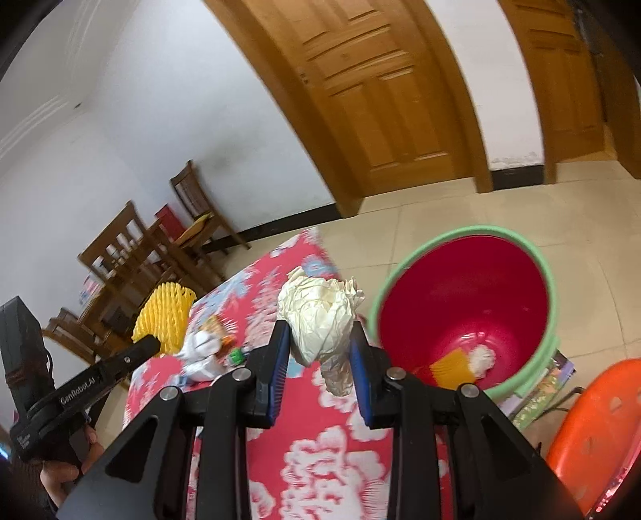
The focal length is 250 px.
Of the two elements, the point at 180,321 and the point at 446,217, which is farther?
the point at 446,217

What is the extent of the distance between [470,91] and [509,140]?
0.322 m

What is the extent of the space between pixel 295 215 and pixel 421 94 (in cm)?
119.3

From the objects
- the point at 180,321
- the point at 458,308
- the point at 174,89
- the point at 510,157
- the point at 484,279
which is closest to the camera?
the point at 180,321

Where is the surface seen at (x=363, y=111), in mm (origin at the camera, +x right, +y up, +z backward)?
(264, 913, -1240)

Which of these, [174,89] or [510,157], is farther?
[174,89]

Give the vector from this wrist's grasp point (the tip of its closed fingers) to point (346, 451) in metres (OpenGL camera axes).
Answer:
(0.024, -0.132, -0.045)

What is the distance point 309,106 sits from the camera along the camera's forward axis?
1.265 metres

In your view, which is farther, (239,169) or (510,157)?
(239,169)

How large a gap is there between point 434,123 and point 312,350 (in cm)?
148.7

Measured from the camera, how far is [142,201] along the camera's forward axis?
7.250ft

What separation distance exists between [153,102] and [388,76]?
5.791 feet

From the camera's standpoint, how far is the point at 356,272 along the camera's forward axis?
1.223 m

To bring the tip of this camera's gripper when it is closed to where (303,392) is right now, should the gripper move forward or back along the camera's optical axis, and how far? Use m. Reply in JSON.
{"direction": "forward", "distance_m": 0.116}

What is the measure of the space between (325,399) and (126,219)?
1.249 metres

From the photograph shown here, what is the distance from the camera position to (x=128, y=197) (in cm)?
207.9

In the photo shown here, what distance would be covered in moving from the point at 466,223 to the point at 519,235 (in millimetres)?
939

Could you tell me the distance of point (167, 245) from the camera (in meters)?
1.303

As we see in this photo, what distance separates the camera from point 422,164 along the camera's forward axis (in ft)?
4.419

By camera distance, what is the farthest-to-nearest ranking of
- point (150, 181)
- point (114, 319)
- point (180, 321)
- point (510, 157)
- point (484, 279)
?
point (150, 181), point (114, 319), point (510, 157), point (484, 279), point (180, 321)

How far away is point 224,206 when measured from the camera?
1940mm

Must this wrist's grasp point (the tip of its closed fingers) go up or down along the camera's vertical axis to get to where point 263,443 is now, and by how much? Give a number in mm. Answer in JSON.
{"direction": "down", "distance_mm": 159}

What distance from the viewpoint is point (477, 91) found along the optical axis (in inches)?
29.31

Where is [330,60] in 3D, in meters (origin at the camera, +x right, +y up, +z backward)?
(0.067, 1.177, -1.051)

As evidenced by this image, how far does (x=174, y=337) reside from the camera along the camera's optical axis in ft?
0.566

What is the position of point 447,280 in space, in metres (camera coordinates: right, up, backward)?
(0.211, -0.025, -0.364)

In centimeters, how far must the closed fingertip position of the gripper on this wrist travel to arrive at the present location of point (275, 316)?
25.0
